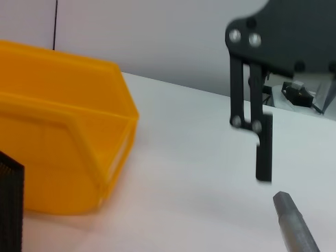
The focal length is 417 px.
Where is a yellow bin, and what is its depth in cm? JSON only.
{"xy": [62, 136], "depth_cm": 35.9}
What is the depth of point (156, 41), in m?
0.799
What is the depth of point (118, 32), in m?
0.791
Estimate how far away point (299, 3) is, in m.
0.214
